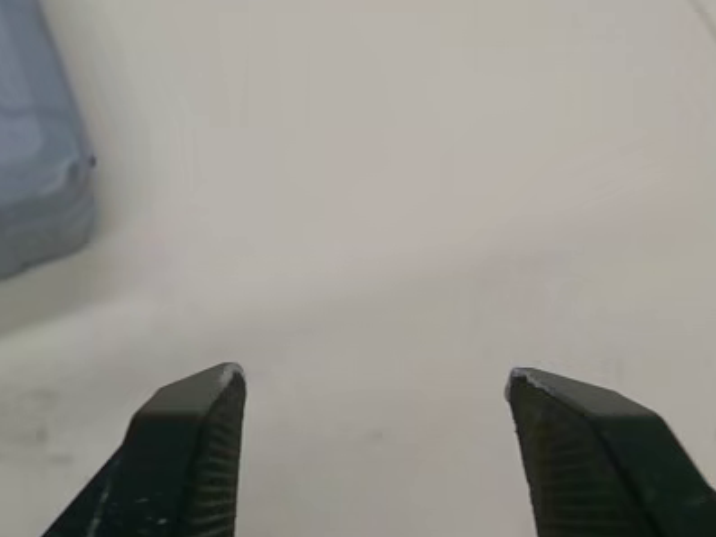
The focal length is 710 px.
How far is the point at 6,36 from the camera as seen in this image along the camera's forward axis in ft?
0.695

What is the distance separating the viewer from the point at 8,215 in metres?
0.194

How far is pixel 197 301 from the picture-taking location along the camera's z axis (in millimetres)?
209

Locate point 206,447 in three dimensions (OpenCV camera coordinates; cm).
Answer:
(-1.6, 1.8, 7.0)

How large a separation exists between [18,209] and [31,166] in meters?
0.013

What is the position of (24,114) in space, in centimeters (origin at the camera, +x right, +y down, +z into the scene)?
(-9.8, -4.5, 20.5)

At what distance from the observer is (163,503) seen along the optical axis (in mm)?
62

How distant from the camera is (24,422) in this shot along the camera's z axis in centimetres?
18.6

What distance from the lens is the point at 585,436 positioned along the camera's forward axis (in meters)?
0.074

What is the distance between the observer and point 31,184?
19.6cm

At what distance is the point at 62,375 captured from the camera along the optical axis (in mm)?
193

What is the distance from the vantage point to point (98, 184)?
0.216 meters

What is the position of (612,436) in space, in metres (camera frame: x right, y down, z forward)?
(0.026, 0.017, 0.071)
